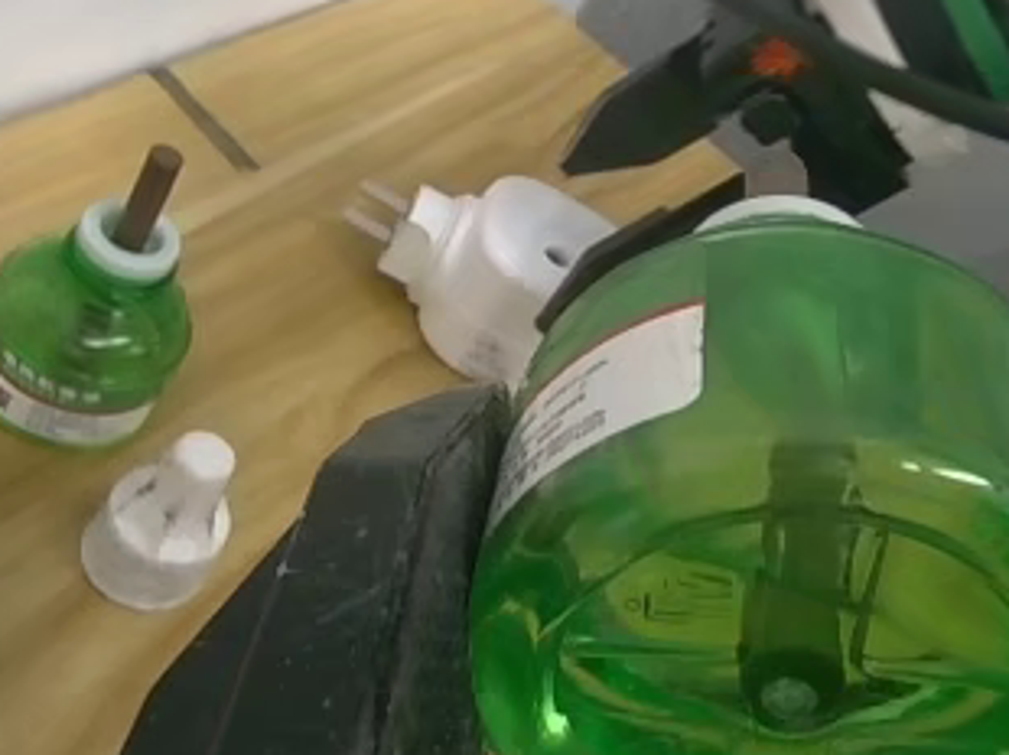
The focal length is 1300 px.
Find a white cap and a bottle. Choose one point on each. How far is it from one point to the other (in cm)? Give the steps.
White cap: pixel (154, 538), depth: about 26.8 cm
Bottle: pixel (805, 636), depth: about 8.0 cm
Difference across the image: about 12.0 cm
Depth difference = 26.8 - 8.0 = 18.8 cm
Total distance = sqrt(difference across the image^2 + depth difference^2) = sqrt(12.0^2 + 18.8^2) = 22.3 cm
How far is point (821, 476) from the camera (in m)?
0.07
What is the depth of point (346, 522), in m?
0.08
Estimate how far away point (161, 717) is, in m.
0.06
